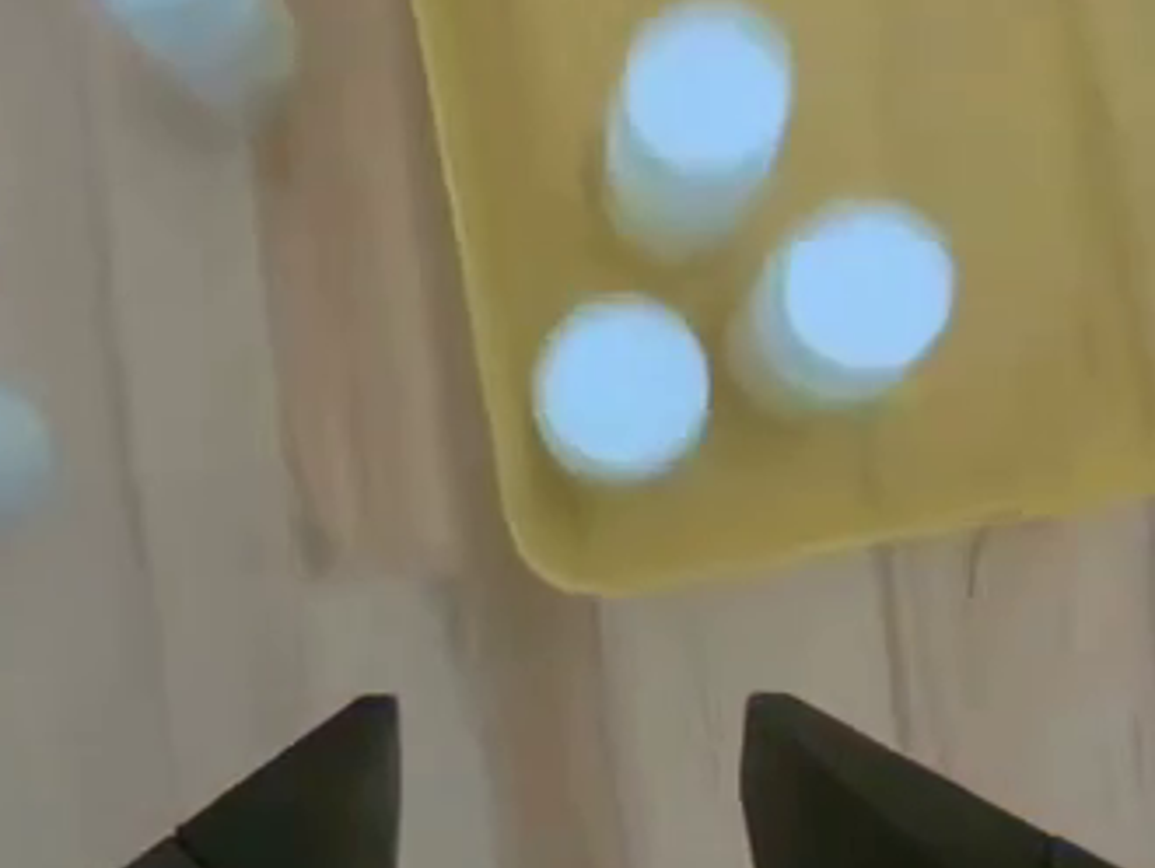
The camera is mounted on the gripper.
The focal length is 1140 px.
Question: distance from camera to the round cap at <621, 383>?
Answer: I'd say 24.2 cm.

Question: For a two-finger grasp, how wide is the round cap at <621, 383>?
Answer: I'd say 3.6 cm.

